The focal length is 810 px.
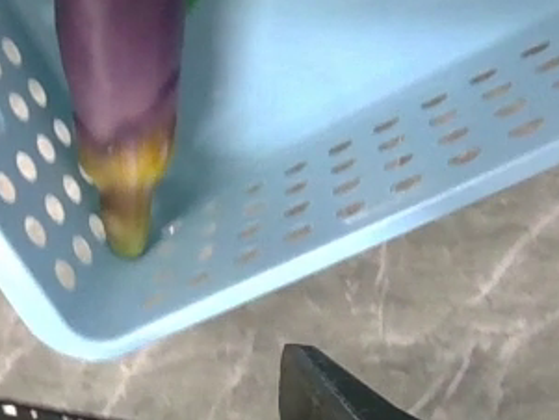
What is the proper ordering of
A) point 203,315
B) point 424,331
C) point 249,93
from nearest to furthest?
point 203,315 < point 249,93 < point 424,331

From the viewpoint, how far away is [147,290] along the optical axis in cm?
22.7

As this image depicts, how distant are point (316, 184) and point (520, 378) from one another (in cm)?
12.5

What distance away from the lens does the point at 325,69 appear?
0.264 m

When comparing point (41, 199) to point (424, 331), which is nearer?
point (41, 199)

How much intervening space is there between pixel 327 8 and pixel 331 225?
0.083 metres

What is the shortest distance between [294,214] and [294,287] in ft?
0.251

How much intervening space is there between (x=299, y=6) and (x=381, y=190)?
0.254 feet

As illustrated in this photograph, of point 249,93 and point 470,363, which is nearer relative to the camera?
point 249,93

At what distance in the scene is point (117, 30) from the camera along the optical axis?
0.726ft

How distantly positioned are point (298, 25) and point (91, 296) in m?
0.107

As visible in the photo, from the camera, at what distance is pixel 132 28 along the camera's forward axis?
0.730ft

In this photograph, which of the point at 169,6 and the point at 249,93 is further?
the point at 249,93

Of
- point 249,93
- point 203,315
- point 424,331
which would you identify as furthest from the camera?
point 424,331

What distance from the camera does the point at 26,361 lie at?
31.3 cm

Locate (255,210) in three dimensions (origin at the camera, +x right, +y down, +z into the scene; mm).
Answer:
(-8, 0, 241)

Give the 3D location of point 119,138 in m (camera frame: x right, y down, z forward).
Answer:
(-0.047, -0.021, 0.232)

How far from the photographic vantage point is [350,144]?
250mm

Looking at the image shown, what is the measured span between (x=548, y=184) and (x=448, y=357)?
0.071 meters

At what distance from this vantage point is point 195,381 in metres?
0.313

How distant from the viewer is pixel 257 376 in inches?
12.23

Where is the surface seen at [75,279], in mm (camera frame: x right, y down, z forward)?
(-58, 20, 222)

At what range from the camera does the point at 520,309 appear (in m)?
0.296
